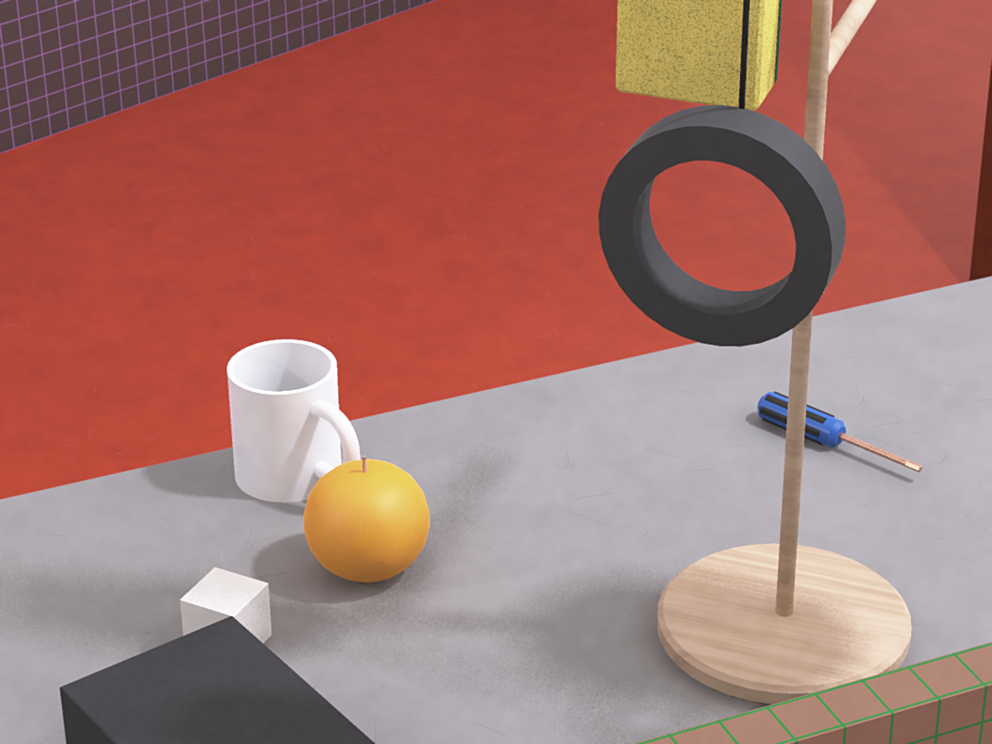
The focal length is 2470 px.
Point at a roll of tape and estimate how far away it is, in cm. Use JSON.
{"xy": [756, 156], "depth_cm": 107.7}
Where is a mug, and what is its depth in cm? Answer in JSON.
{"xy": [286, 419], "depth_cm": 150.2}
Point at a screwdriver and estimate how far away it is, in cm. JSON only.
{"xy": [820, 426], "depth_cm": 157.5}
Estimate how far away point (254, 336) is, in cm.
364.7
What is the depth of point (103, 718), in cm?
124.9
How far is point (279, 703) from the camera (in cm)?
125.9
